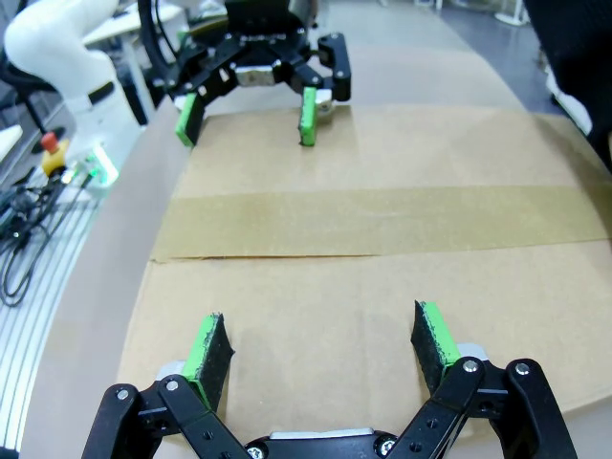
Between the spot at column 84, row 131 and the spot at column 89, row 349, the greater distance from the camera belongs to the spot at column 84, row 131.
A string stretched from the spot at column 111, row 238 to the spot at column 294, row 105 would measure 309 millimeters.
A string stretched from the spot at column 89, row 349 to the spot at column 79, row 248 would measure 294 millimeters.
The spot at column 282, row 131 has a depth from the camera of 264 millimeters.
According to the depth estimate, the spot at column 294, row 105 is 483 millimeters from the camera.
